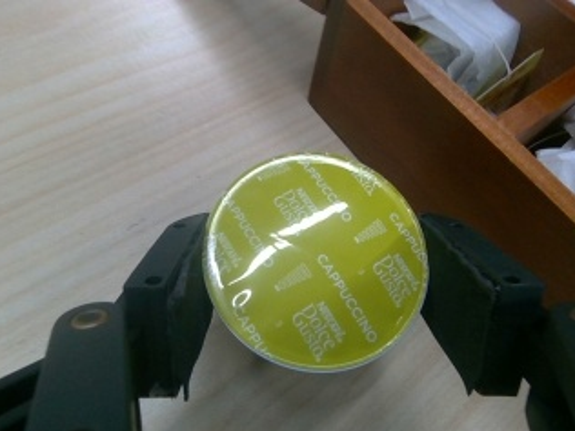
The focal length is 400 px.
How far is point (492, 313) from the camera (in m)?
0.068
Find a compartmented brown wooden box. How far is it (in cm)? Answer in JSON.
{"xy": [444, 148], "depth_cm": 11.6}
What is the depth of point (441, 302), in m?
0.085
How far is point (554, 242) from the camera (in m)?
0.101
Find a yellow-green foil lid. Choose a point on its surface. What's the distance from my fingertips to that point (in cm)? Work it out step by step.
Where the fingertips would meet: at (310, 244), depth ~ 11.4 cm
Yellow-green foil lid: at (317, 273), depth ~ 8.2 cm
Ahead = object depth - fingertip depth = 8.2 - 11.4 = -3.2 cm
Right of the fingertips ~ -0.1 cm
Down from the fingertips ~ 0.4 cm
Total distance = sqrt(ahead**2 + right**2 + down**2) = sqrt((-3.2)**2 + (-0.1)**2 + 0.4**2) = 3.2 cm
